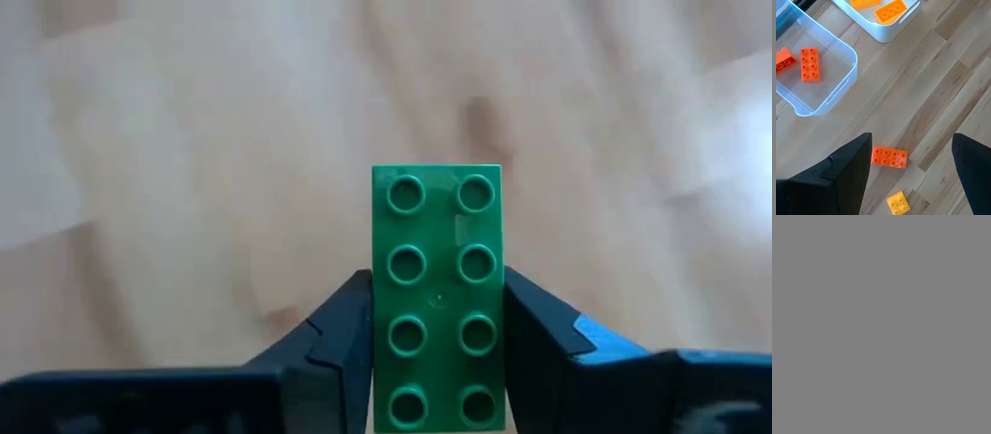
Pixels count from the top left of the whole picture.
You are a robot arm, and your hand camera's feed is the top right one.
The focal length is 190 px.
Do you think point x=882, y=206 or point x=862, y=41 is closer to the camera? point x=882, y=206
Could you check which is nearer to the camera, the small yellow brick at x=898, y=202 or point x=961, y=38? small yellow brick at x=898, y=202
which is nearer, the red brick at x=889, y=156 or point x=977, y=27 red brick at x=889, y=156
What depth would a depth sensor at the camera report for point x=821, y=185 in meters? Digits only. 0.051
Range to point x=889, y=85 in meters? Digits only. 0.392
